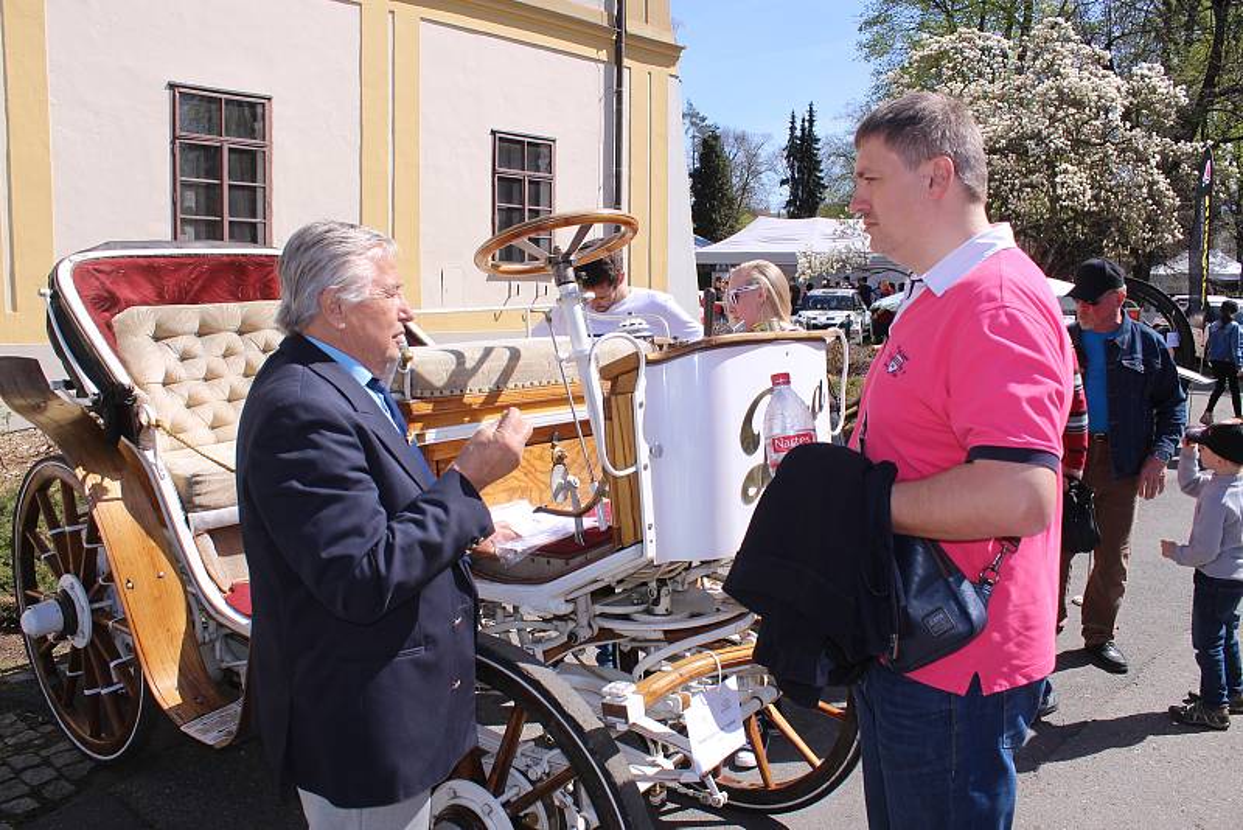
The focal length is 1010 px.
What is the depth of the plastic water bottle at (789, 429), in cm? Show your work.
Endpoints: (771, 377), (775, 470)
Real size ~ 25.9 cm
Apparent size = sqrt((775 - 771)**2 + (470 - 377)**2) = 93 px
Distance from the camera = focal length * real size / apparent size = 1010 * 25.9 / 93 = 281.3 cm
